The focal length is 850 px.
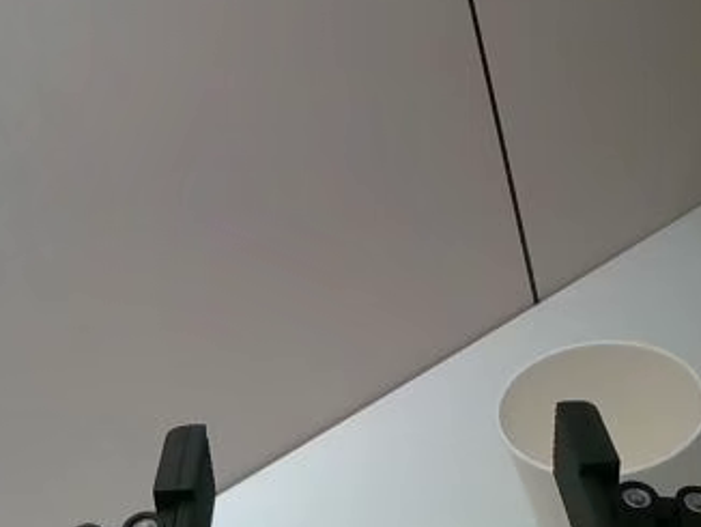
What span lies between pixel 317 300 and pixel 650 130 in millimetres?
306

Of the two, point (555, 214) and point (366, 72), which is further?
point (555, 214)

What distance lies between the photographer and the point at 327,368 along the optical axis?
0.580 meters

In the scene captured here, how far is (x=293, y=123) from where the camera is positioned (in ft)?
1.683

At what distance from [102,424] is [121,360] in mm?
40

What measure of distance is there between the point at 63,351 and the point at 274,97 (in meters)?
0.189

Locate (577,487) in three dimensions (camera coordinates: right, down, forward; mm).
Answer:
(45, 44, 174)

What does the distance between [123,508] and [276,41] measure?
29.7cm

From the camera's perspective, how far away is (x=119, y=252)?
48.4 cm

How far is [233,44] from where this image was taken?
47.9 centimetres

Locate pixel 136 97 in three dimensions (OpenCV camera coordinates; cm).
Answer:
(-11.8, -9.2, 46.1)

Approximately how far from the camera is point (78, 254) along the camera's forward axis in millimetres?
473

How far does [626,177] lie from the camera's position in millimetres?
665

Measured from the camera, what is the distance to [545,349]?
1.950 ft

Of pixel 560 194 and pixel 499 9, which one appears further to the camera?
pixel 560 194

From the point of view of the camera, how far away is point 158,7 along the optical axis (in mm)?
451

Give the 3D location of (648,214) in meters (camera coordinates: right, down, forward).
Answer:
(0.241, -0.041, 0.687)

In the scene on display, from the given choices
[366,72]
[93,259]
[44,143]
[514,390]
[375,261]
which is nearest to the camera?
[514,390]

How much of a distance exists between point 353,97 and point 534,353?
0.218m

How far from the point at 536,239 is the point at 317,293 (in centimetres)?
18.4

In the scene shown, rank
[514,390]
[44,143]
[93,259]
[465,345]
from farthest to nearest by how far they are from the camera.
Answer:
1. [465,345]
2. [93,259]
3. [44,143]
4. [514,390]

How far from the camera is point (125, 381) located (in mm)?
510

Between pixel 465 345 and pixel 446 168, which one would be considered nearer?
pixel 446 168
